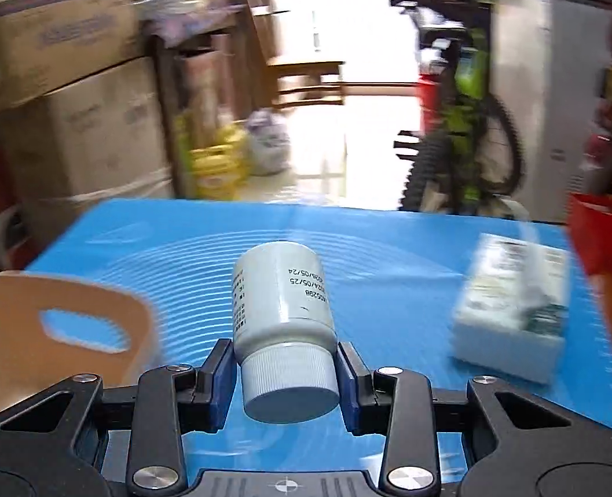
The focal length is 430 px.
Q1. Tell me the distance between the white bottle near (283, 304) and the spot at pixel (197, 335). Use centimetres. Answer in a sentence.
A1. I'd say 29 cm.

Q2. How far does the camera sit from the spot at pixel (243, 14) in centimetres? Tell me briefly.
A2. 169 cm.

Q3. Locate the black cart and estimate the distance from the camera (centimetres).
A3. I can't tell, because I don't see any black cart.

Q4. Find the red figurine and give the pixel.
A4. No red figurine in view, so I can't say.

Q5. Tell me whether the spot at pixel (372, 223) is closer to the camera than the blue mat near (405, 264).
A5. no

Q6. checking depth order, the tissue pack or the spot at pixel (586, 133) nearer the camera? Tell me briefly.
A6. The tissue pack, I think.

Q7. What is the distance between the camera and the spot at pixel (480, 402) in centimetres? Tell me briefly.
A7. Roughly 8 cm from the viewpoint.

